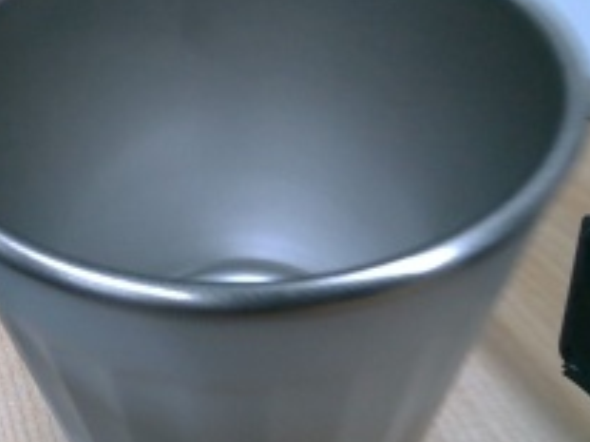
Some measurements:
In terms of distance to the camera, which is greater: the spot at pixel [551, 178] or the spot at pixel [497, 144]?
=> The spot at pixel [497, 144].
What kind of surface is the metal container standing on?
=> A light wood-grain surface
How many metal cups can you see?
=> One
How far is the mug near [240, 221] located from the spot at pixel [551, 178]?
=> Approximately 9.4 cm.
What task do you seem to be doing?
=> Possibly reaching for a metal cup
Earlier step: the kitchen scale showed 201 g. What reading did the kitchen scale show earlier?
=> 201 g
